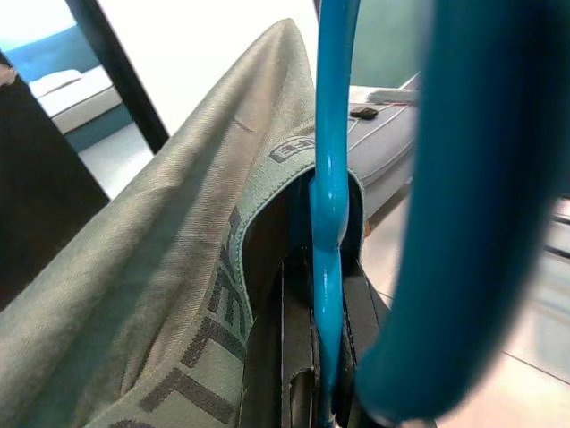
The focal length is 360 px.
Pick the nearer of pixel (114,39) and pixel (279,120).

pixel (279,120)

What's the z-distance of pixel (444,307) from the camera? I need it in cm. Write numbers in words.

seven centimetres

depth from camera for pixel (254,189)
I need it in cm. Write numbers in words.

ten centimetres

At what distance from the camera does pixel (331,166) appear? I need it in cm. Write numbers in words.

seven centimetres

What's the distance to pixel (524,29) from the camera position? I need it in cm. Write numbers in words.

eight centimetres

